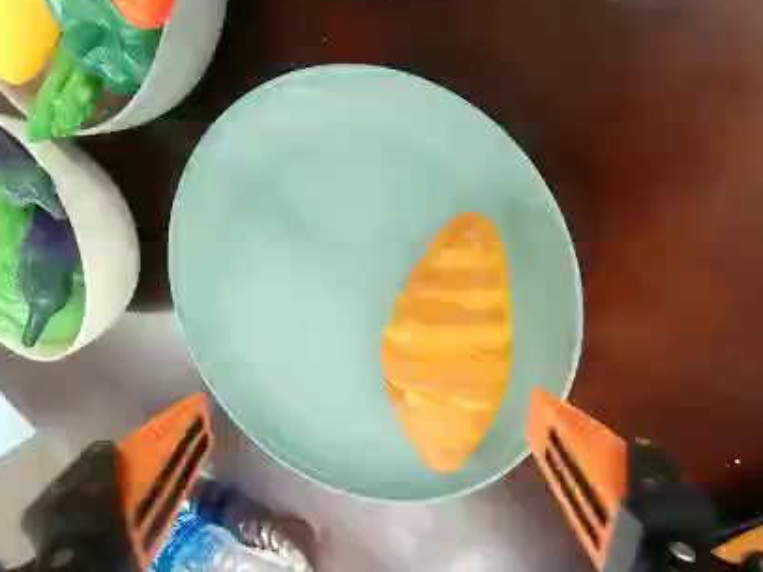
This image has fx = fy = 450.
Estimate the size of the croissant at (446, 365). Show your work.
Real size ≈ 13.3 cm
Edge pixels: (446, 225), (446, 471)
Size in the image = 471 - 225 = 246 px
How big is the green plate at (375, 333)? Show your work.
Real size ≈ 24.6 cm
Edge pixels: (375, 66), (375, 499)
Size in the image = 499 - 66 = 433 px
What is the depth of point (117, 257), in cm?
29.1
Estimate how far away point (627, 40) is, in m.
0.180
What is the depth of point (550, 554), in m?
0.272
